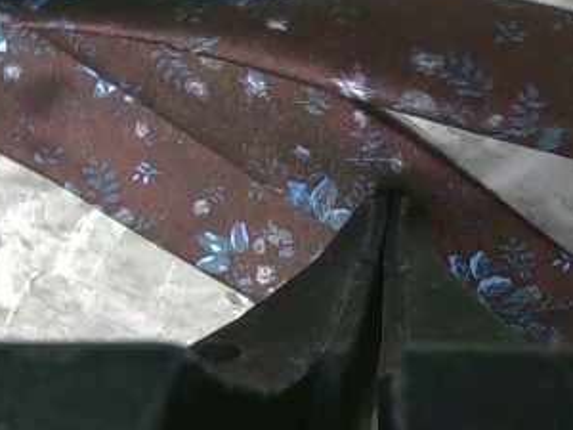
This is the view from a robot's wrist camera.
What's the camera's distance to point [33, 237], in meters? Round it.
It's roughly 0.19 m from the lens.
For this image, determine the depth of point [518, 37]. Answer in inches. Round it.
Close to 5 in.
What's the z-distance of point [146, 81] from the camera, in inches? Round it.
Estimated at 6 in.
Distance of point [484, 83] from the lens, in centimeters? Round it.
12 cm from the camera.
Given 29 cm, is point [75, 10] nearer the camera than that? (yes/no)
yes
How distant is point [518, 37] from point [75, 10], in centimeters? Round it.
They're about 8 cm apart.
